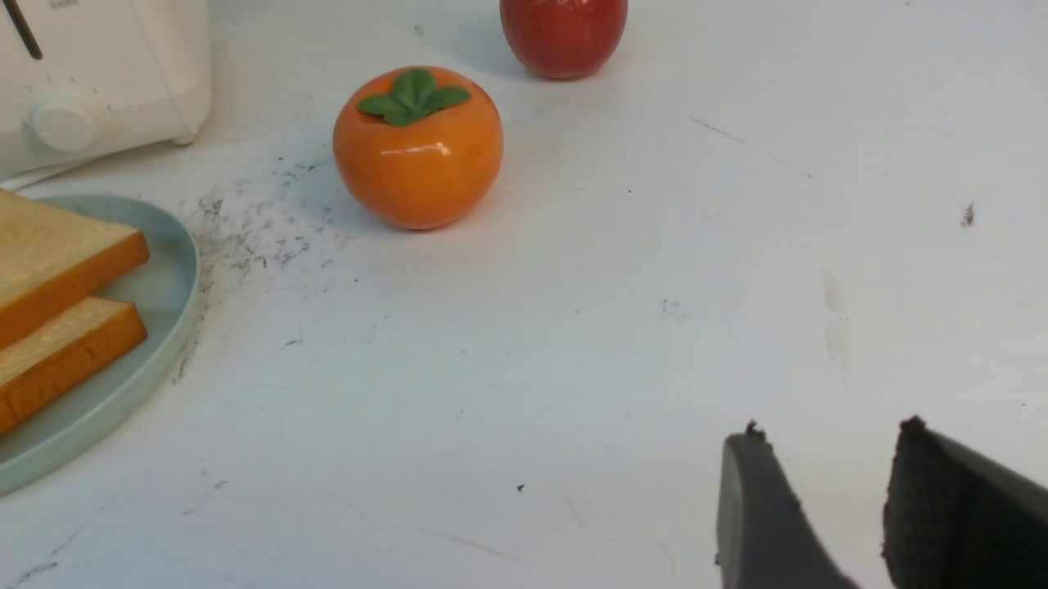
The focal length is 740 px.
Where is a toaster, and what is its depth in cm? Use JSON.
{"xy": [107, 58], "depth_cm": 40.2}
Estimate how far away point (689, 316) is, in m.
0.321
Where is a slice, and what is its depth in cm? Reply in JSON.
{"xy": [96, 332], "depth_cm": 30.3}
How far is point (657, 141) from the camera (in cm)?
43.0
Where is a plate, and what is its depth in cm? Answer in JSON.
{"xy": [60, 432], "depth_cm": 27.1}
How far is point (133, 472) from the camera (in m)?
0.281
